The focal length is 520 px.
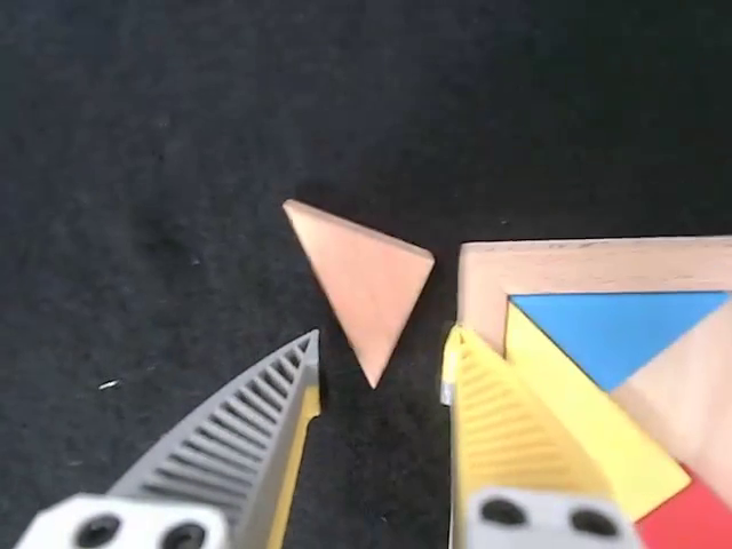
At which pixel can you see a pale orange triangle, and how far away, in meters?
[364,280], 0.121 meters

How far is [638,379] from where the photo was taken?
12.5 centimetres

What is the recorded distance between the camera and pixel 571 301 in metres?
0.122

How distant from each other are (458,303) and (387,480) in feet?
0.171

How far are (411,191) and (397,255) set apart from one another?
0.58 inches

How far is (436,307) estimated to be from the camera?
0.124 meters

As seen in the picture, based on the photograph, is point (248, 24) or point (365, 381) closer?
point (248, 24)

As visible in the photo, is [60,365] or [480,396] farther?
[60,365]

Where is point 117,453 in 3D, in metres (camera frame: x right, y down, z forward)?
(-0.062, 0.048, 0.136)

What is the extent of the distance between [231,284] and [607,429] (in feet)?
0.313

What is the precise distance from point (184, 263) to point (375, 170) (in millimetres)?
49

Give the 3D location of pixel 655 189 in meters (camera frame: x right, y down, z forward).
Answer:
(0.066, -0.017, 0.115)

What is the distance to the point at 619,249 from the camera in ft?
0.390

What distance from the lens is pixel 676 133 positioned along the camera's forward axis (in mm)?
111

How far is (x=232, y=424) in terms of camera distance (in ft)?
0.312

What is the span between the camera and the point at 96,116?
112mm

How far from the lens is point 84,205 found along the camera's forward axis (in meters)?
0.116

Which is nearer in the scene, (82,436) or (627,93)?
(627,93)
